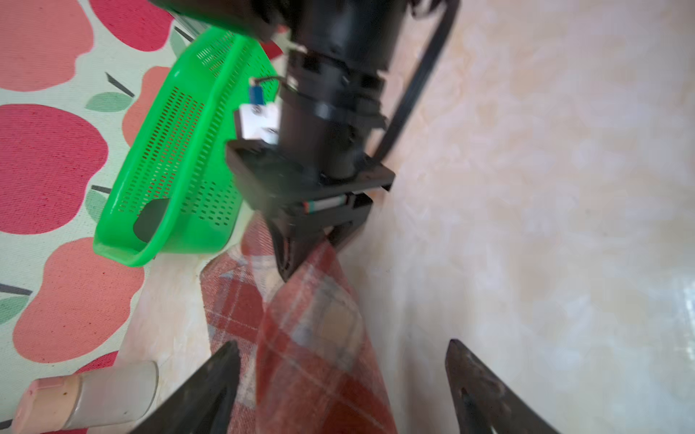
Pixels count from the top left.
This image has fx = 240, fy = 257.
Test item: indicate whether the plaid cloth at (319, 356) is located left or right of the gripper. Left
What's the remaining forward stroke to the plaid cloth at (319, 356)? 32 mm
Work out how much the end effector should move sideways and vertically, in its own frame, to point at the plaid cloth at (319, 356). 15 mm left, 51 mm down
